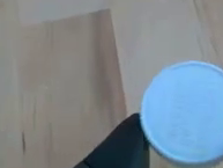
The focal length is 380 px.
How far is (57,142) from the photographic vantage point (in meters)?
0.159

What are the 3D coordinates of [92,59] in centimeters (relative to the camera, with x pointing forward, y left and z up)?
(17.0, 0.8, 1.1)

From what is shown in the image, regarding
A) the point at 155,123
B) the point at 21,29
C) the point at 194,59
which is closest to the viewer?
the point at 155,123

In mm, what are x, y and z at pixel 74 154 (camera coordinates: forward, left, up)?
(156, 14, -28)

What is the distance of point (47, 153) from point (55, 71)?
0.119ft

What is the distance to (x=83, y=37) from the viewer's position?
0.574ft

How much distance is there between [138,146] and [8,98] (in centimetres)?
10.1

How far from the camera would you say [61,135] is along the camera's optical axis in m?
0.160

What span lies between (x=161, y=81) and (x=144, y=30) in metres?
0.081

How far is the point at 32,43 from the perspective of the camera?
179mm

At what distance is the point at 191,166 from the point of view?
86mm

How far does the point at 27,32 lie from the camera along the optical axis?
0.182 m

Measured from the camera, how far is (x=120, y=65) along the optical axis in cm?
16.6

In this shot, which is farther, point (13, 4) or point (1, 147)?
point (13, 4)

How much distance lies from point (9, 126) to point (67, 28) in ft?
0.167

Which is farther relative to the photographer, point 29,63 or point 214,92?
point 29,63

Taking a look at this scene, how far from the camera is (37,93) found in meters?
0.169
